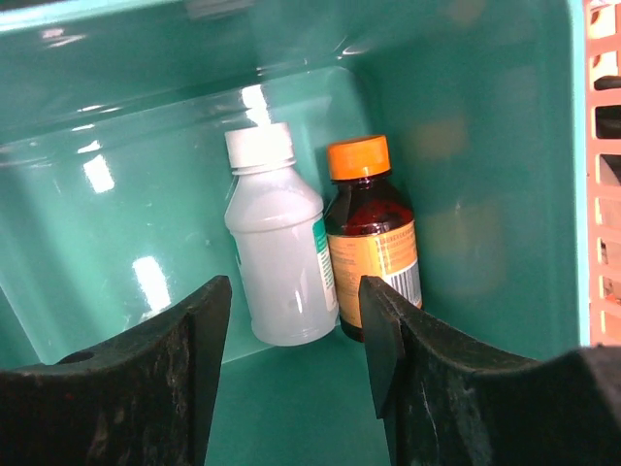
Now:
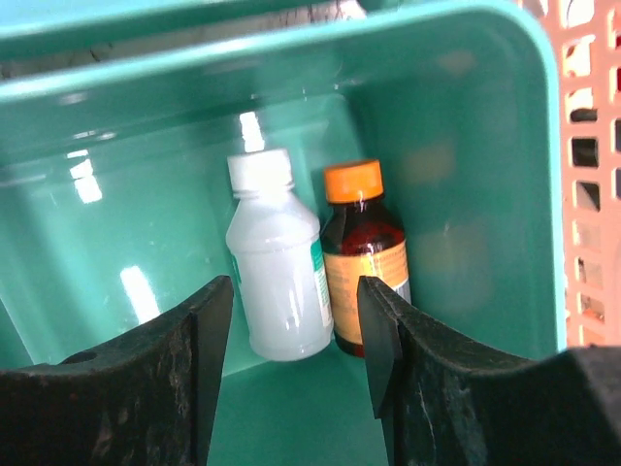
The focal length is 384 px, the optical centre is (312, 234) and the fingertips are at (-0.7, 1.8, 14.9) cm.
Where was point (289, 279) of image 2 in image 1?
[290, 260]
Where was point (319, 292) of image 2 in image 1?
[323, 274]
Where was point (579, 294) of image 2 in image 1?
[601, 278]
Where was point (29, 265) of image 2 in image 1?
[25, 246]
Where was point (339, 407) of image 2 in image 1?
[343, 394]
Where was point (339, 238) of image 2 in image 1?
[343, 218]
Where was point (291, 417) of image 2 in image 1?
[293, 405]
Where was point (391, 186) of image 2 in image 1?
[398, 163]
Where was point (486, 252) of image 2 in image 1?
[501, 231]
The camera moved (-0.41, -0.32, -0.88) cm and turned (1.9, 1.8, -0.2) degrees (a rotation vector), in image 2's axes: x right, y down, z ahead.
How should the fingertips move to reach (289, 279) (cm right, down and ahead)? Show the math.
Same point in image 1: (290, 260)
Lens distortion: small
Corrected for the turn = (290, 260) rotated by (-1.9, -1.8, 0.2) degrees = (278, 273)
Shift in x = 278 - 289 = -11 px
Pixels from centre = 278 - 312 = -34 px
Depth = (focal length · move right - pixels from centre · move ahead) / shift = (384 · (-0.41) - (-34) · (-0.88)) / (-11) = (-157.44 - 29.92) / (-11) = -187.36 / (-11) = 17.0 cm
Right of the camera = (x - centre x) · depth / focal length = (289 - 312) · 17.0 / 384 = -1.0 cm
Down from the camera = (y - centre y) · depth / focal length = (279 - 234) · 17.0 / 384 = 2.0 cm
Offset = (right, down, depth) - fingertips = (-1.0, 2.0, 17.0) - (-0.7, 1.8, 14.9) = (-0.3, 0.2, 2.1) cm
Between the fingers? maybe
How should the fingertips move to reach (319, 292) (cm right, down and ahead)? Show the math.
Same point in image 1: (323, 274)
Lens distortion: small
Corrected for the turn = (323, 274) rotated by (-1.9, -1.8, 0.2) degrees = (311, 287)
Shift in x = 311 - 319 = -8 px, too small to triangulate
Depth by eye ≈ 18.5 cm
Right of the camera = (x - centre x) · depth / focal length = (319 - 312) · 18.5 / 384 = 0.3 cm
Down from the camera = (y - centre y) · depth / focal length = (292 - 234) · 18.5 / 384 = 2.8 cm
Offset = (right, down, depth) - fingertips = (0.3, 2.8, 18.5) - (-0.7, 1.8, 14.9) = (1.0, 1.0, 3.6) cm
Between the fingers? no
